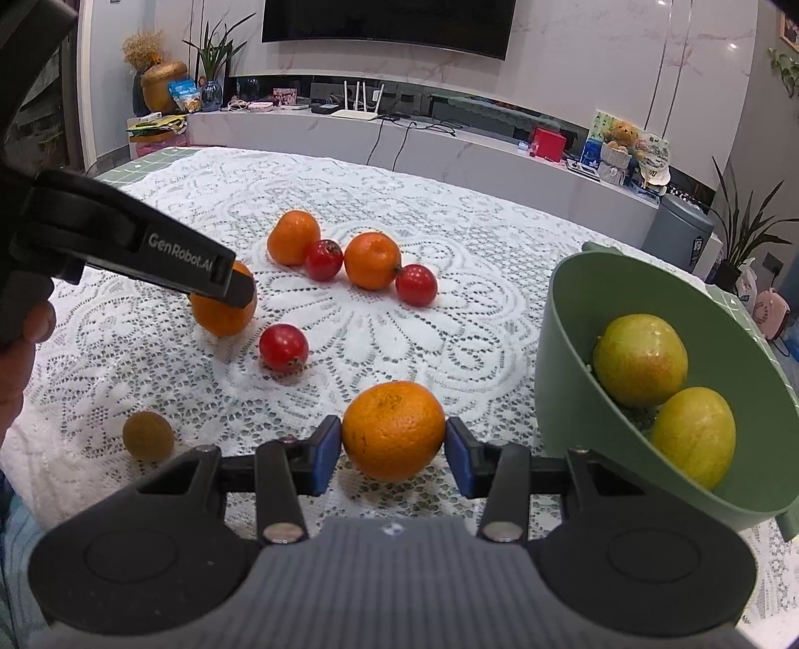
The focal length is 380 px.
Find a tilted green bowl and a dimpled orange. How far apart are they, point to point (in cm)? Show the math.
Tilted green bowl: pixel (564, 360), depth ≈ 14.0 cm
Dimpled orange: pixel (392, 430), depth ≈ 13.2 cm
Offset across the image ≈ 7.3 cm
Depth offset = 14.0 - 13.2 = 0.8 cm
Straight-line distance = √(offset across the image² + depth offset²) = √(7.3² + 0.8²) = 7.3 cm
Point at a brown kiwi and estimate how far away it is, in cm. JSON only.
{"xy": [148, 436], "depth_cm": 14.6}
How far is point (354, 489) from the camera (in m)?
0.17
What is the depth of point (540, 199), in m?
1.39
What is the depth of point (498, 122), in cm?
150.6
